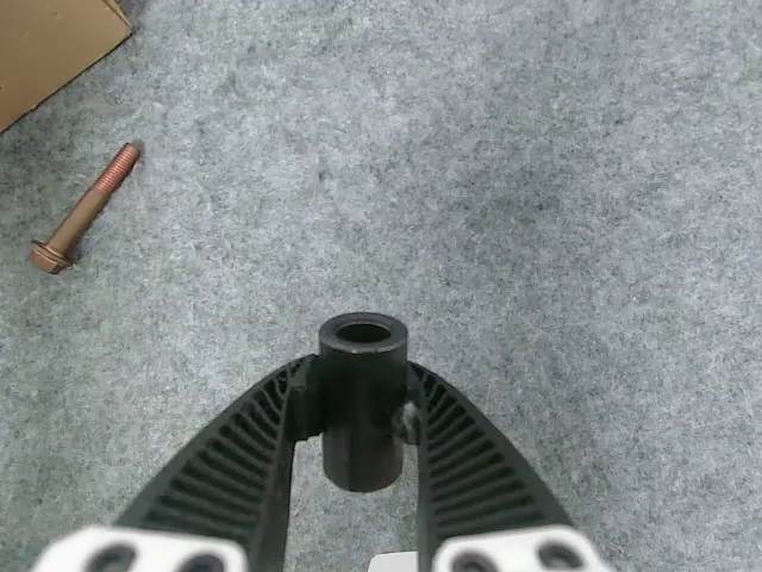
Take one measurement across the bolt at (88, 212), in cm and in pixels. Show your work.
Real size ~ 7.0 cm
Edge pixels: (38, 267), (137, 161)
Size in pixels = sqrt((137 - 38)**2 + (267 - 161)**2) = 145 px
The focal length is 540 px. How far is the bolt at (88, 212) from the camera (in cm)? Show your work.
Depth = focal length * real size / size in pixels = 540 * 7.0 / 145 = 26.1 cm
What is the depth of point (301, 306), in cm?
26.2
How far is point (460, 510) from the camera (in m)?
0.09
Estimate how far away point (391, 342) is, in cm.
12.2
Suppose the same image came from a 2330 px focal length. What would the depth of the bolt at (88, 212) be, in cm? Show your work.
Depth = focal length * real size / size in pixels = 2330 * 7.0 / 145 = 112.5 cm
